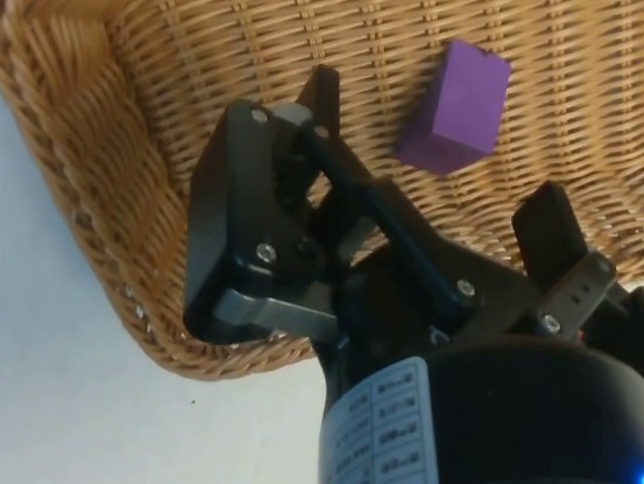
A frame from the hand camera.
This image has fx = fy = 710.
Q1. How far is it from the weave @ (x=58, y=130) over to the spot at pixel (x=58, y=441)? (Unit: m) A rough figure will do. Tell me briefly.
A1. Straight-line distance, the weave @ (x=58, y=130) to the spot at pixel (x=58, y=441): 0.23m.

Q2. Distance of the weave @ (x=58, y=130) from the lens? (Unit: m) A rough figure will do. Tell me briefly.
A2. The camera is separated from the weave @ (x=58, y=130) by 0.26m.

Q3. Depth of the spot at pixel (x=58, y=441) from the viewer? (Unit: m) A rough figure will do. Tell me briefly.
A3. The depth of the spot at pixel (x=58, y=441) is 0.42m.

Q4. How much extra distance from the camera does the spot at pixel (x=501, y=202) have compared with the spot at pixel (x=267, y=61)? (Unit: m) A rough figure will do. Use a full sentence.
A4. Behind the spot at pixel (x=267, y=61), at a greater camera distance, sits the spot at pixel (x=501, y=202), by 0.05m.

